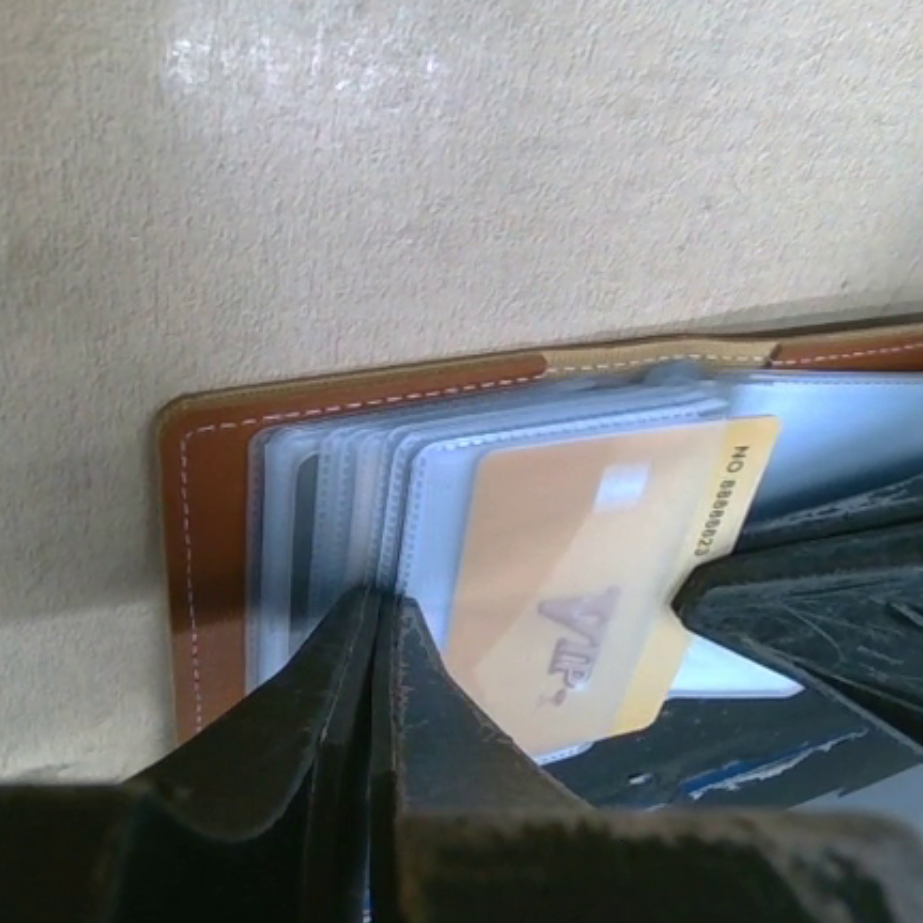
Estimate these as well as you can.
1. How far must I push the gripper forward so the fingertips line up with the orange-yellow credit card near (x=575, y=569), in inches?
0.4 inches
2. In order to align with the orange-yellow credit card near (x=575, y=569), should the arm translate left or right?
Right
